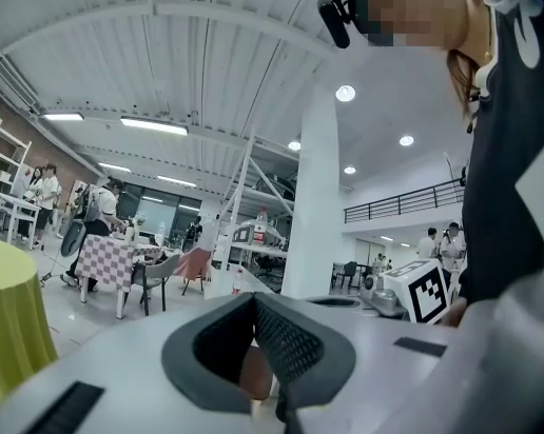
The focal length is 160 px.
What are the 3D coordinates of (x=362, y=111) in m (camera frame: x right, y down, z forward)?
(2.654, -2.976, 3.833)

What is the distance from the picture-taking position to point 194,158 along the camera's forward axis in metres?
3.405

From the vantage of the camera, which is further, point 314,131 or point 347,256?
point 347,256

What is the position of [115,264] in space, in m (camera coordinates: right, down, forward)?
(-1.447, 0.467, 1.041)

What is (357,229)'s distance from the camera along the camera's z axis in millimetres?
7193

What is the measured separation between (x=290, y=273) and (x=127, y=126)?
3930mm

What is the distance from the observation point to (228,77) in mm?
1494

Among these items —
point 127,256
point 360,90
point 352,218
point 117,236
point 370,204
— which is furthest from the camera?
point 352,218

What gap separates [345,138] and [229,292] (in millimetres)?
5875

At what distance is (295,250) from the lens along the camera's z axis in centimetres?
109.0

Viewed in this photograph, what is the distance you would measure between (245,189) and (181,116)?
6.976 feet

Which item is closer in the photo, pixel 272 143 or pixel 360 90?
pixel 272 143

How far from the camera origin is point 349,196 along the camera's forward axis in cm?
804.4

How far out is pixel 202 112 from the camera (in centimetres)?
204.2

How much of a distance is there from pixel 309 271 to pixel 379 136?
227.18 inches

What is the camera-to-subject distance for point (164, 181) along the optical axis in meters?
4.109

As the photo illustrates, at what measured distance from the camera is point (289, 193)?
4.546 ft

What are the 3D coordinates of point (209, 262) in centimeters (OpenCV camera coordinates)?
(-108.5, 81.6, 259.1)

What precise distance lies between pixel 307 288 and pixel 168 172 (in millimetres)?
4547

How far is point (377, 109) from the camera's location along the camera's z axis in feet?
11.850

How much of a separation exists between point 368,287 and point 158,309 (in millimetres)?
2219

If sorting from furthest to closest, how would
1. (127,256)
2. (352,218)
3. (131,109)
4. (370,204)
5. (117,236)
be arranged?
1. (352,218)
2. (370,204)
3. (131,109)
4. (117,236)
5. (127,256)

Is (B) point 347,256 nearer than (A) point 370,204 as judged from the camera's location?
No
